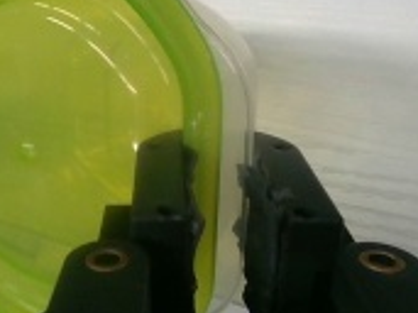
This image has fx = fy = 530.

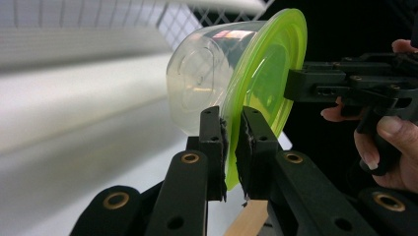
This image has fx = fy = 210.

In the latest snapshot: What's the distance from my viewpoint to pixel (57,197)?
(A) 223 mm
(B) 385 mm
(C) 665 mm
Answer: A
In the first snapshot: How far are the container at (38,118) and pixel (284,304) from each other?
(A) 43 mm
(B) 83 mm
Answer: B
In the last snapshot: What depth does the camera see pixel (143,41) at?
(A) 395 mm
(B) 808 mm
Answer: A
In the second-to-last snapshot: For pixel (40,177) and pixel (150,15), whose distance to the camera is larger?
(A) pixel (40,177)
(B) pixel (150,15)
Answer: A
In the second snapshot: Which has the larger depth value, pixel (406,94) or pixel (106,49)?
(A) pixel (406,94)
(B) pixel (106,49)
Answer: B
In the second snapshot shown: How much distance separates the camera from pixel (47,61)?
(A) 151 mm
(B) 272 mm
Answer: B
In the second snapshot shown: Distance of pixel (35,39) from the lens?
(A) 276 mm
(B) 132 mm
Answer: A
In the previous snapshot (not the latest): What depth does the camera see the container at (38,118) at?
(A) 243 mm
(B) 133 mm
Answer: B
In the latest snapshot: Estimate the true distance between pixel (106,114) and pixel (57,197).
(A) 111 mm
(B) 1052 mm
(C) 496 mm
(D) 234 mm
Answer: A
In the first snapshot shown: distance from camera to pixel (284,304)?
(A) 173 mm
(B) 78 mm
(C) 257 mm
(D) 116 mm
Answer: B
